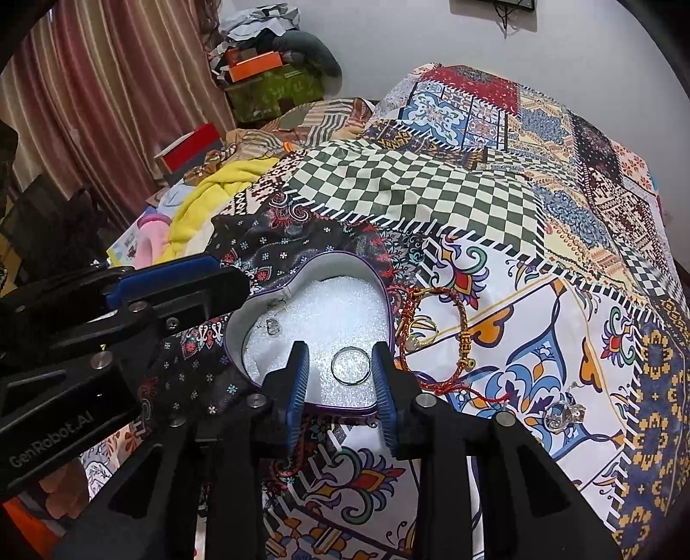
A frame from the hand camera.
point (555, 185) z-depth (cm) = 24.3
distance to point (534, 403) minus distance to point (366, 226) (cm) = -9.4
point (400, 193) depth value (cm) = 21.3
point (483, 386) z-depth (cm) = 13.6
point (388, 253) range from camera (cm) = 20.1
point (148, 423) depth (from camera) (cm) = 14.5
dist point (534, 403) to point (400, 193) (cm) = 19.1
